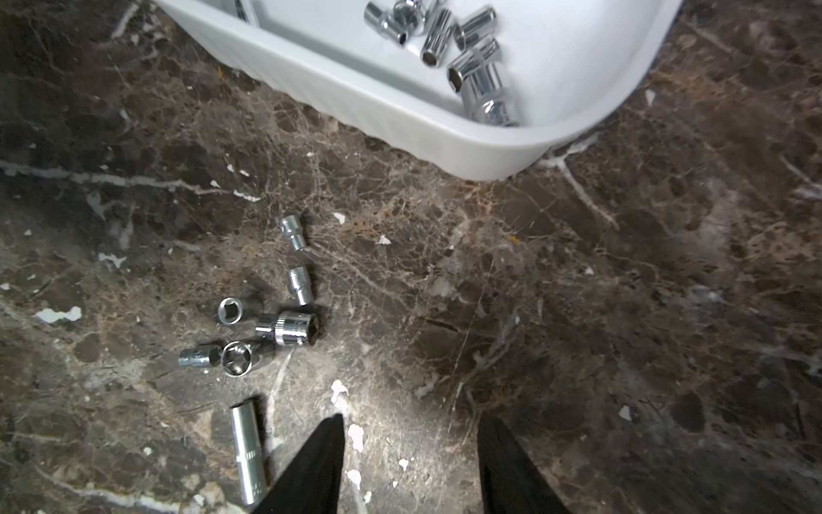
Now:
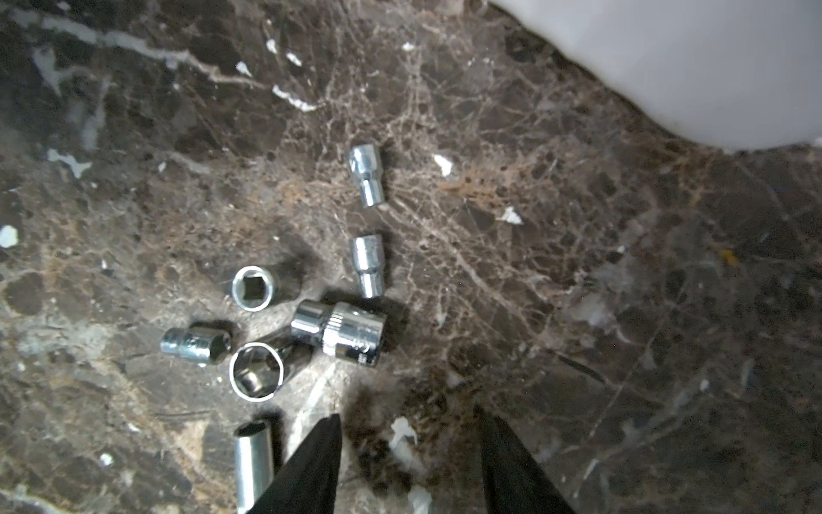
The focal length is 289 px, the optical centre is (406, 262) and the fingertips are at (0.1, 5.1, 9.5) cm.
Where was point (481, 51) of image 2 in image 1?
[352, 149]
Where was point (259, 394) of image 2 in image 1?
[240, 373]
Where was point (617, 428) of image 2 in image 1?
[471, 358]
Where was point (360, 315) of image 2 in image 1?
[297, 315]
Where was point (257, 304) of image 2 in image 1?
[233, 319]
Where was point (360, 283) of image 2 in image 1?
[297, 297]
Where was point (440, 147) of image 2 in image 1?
[336, 208]
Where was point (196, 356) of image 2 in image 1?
[201, 363]
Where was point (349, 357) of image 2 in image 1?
[292, 341]
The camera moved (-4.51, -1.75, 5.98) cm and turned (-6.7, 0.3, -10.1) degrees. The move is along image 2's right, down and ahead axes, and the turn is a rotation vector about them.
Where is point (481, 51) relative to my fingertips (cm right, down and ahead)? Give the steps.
In image 1: (352, 149)
Lens distortion: small
Without the rotation = (352, 149) rotated by (6.7, -0.3, 10.1) degrees = (372, 99)
Parallax in x = 372 - 481 = -109 px
Pixels from centre = 372 - 406 = -34 px
Depth = (focal length × move right - pixels from centre × move ahead) / parallax = (289 × (-4.51) - (-34) × 5.98) / (-109) = (-1303.39 - (-203.32)) / (-109) = -1100.07 / (-109) = 10.1 cm
Right of the camera ≈ 2.6 cm
Down from the camera ≈ -6.9 cm
Offset = (right, down, depth) - fingertips = (2.6, -6.9, 10.1) - (0.1, 5.1, 9.5) = (2.5, -12.0, 0.6) cm
Would the fingertips close on that exact spot? no
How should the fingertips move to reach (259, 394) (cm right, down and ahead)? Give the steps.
In image 1: (240, 373)
Lens distortion: small
Without the rotation = (240, 373) rotated by (6.7, -0.3, 10.1) degrees = (230, 307)
Parallax in y = 307 - 394 = -87 px
Pixels from centre = 307 - 262 = 45 px
Depth = (focal length × move down - pixels from centre × move ahead) / parallax = (289 × (-1.75) - 45 × 5.98) / (-87) = (-505.75 - 269.1) / (-87) = -774.85 / (-87) = 8.9 cm
Right of the camera ≈ -4.5 cm
Down from the camera ≈ 3.8 cm
Offset = (right, down, depth) - fingertips = (-4.5, 3.8, 8.9) - (0.1, 5.1, 9.5) = (-4.6, -1.3, -0.6) cm
Would the fingertips close on that exact spot? maybe
